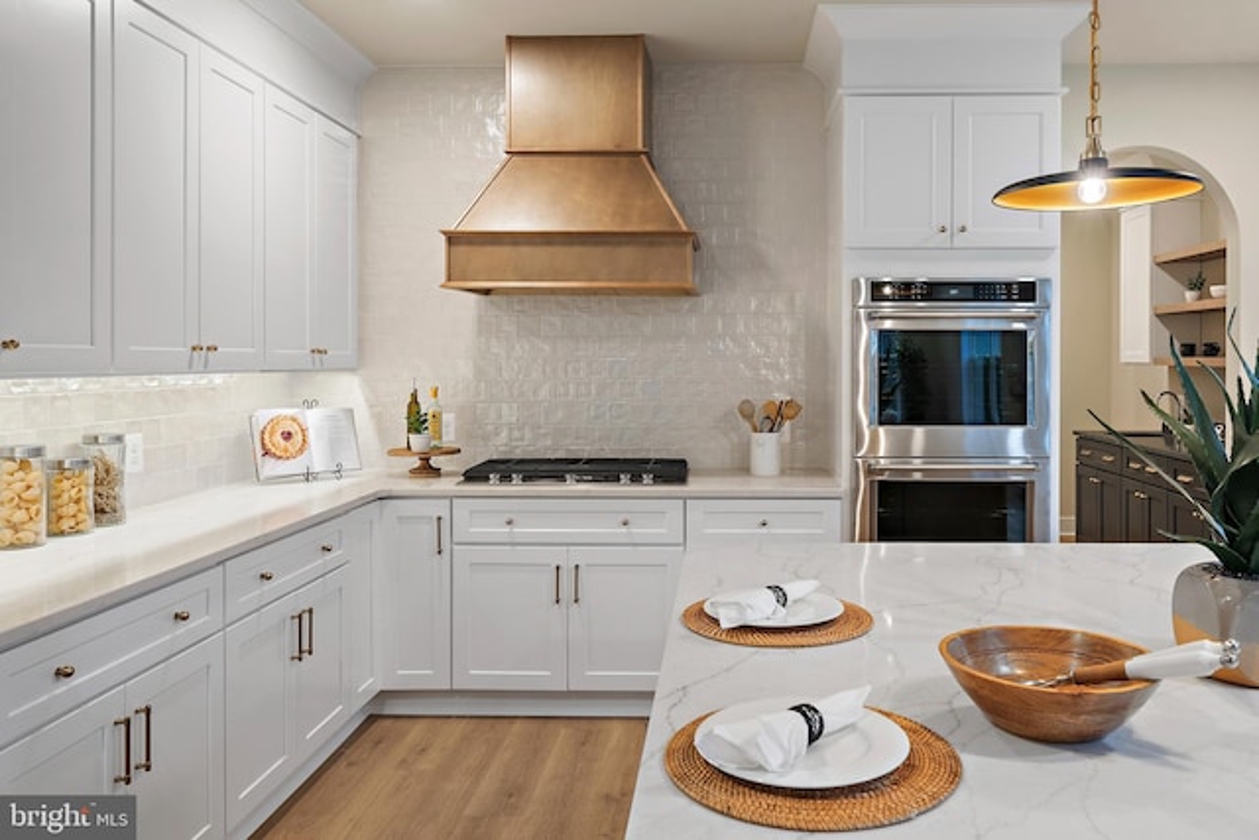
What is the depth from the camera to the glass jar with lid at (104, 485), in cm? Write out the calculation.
Opposite edges: (103, 433), (103, 526)
Real size across the line of sight ≈ 26.3 cm
Apparent size = 526 − 433 = 93 px
Focal length ≈ 990 px
Distance from the camera = focal length × real size ÷ apparent size = 990 × 26.3 ÷ 93 = 280.0 cm
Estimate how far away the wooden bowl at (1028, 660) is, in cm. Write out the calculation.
Opposite edges: (959, 684), (1159, 684)
Real size across the line of sight ≈ 24.2 cm
Apparent size = 1159 − 959 = 200 px
Distance from the camera = focal length × real size ÷ apparent size = 990 × 24.2 ÷ 200 = 119.8 cm
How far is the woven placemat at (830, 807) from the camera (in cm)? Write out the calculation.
Opposite edges: (666, 775), (963, 769)
Real size across the line of sight ≈ 32.2 cm
Apparent size = √((963 − 666)² + (775 − 769)²) = 297 px
Distance from the camera = focal length × real size ÷ apparent size = 990 × 32.2 ÷ 297 = 107.3 cm
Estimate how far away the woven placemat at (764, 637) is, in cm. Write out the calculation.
Opposite edges: (680, 621), (874, 621)
Real size across the line of sight ≈ 32.7 cm
Apparent size = 874 − 680 = 194 px
Distance from the camera = focal length × real size ÷ apparent size = 990 × 32.7 ÷ 194 = 166.9 cm
